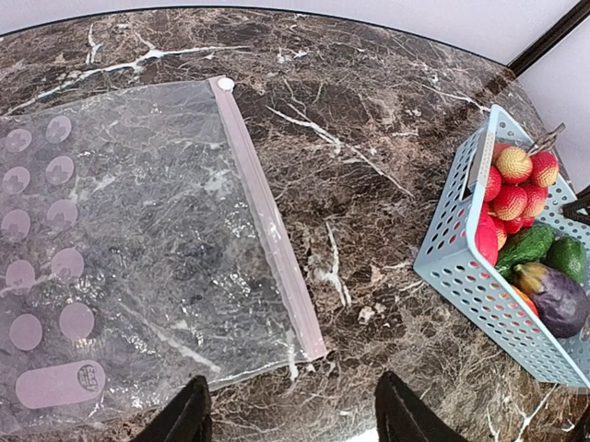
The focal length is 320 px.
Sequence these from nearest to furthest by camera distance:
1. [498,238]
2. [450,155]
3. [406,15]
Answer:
1. [498,238]
2. [450,155]
3. [406,15]

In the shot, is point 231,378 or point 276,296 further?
point 276,296

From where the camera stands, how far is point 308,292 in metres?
0.241

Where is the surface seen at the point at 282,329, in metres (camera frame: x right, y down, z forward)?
(-0.003, 0.078, 0.223)

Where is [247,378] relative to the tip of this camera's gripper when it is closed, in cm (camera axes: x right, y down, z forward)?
(-3.0, 5.6, 11.1)

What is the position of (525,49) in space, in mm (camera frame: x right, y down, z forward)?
(581, -420, 533)

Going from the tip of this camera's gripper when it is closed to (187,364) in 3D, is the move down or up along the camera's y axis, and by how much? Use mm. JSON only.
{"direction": "down", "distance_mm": 43}

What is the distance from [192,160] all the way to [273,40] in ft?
0.617

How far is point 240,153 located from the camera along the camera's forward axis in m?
0.244

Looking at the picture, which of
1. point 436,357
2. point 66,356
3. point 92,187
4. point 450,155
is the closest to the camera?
point 66,356

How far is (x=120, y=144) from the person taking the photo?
0.758 ft

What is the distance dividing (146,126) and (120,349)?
0.178 metres

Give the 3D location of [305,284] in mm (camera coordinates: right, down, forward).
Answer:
(14, 48, 242)

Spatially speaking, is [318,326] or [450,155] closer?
[318,326]

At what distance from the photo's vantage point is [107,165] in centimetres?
22.2

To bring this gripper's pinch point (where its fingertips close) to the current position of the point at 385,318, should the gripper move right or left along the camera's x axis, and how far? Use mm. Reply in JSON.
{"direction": "right", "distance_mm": 81}

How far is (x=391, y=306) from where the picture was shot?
0.838ft

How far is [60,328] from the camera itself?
171mm

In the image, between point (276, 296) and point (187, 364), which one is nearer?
point (187, 364)

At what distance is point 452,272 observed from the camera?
0.765 ft

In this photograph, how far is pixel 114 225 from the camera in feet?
0.690

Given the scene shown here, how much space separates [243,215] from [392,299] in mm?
144

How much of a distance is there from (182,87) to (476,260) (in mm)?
287

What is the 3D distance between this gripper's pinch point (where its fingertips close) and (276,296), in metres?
0.137

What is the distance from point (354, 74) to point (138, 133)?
251mm

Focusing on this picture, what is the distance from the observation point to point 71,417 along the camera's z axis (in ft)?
0.507

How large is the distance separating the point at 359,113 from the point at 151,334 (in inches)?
11.31
